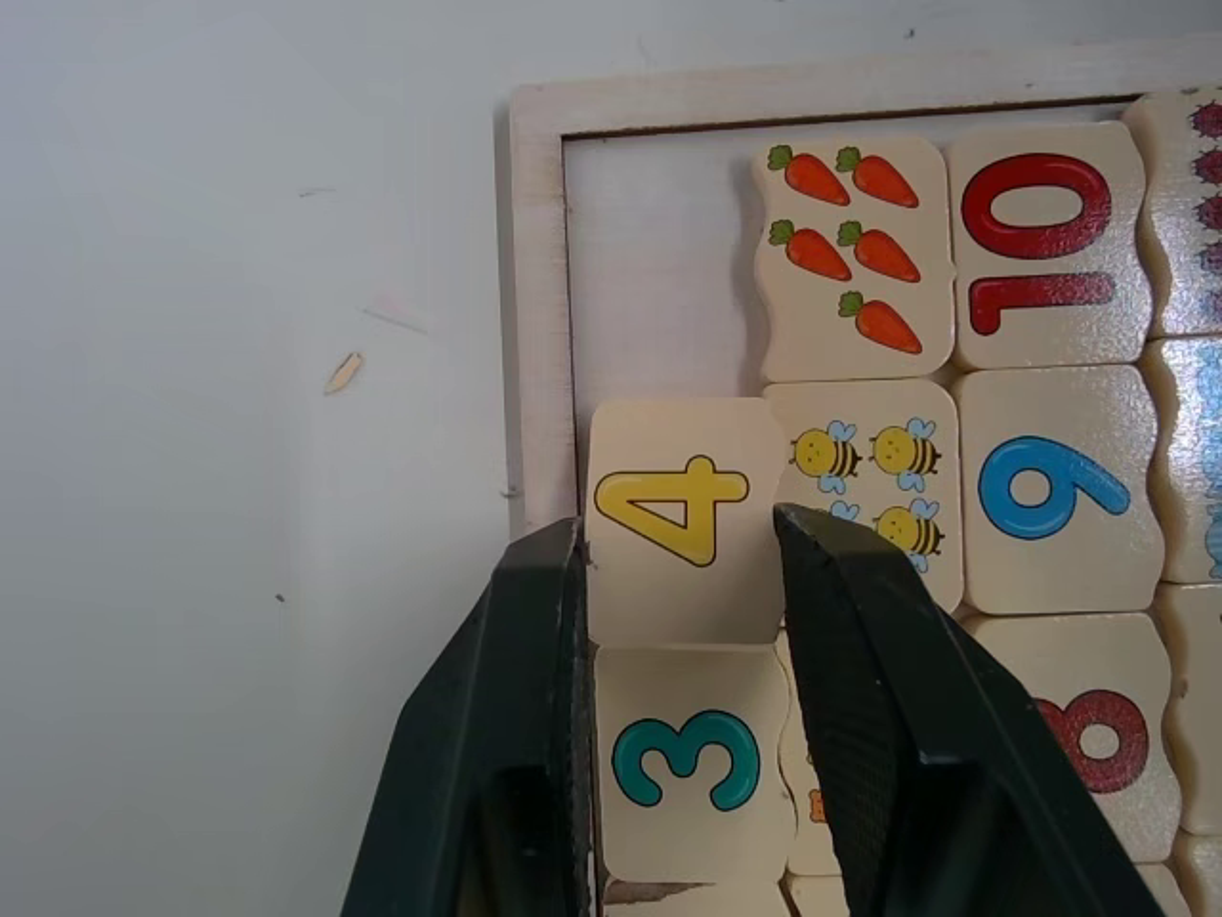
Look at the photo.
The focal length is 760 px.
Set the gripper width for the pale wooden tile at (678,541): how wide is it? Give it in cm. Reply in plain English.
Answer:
Around 2.5 cm across.
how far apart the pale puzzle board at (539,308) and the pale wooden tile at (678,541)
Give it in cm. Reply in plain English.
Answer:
That's roughly 4.3 cm.
